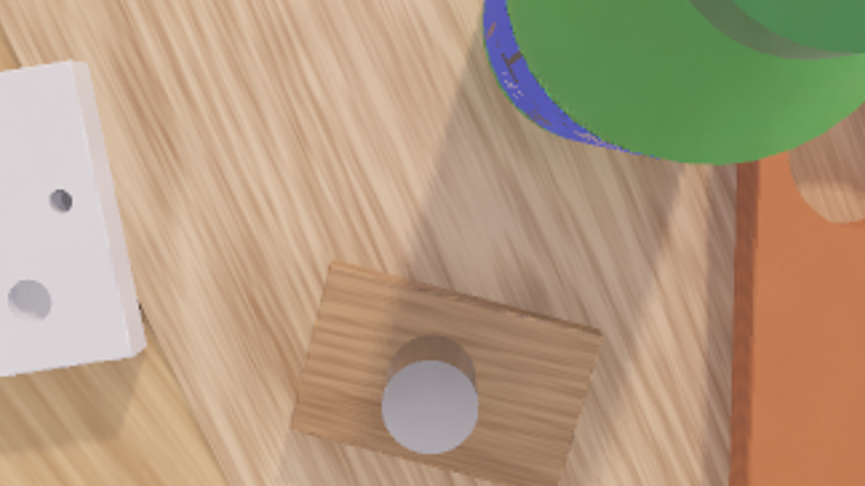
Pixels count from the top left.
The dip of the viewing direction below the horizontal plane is 84 deg.
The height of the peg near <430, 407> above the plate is 3 centimeters.
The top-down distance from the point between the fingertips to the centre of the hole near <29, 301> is 9 centimeters.
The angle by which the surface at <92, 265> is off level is 0 deg.
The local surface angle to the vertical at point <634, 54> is 22 deg.
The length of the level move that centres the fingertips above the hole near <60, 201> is 9 centimeters.
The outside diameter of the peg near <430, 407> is 2 centimeters.
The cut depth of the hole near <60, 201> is 1 centimeter.
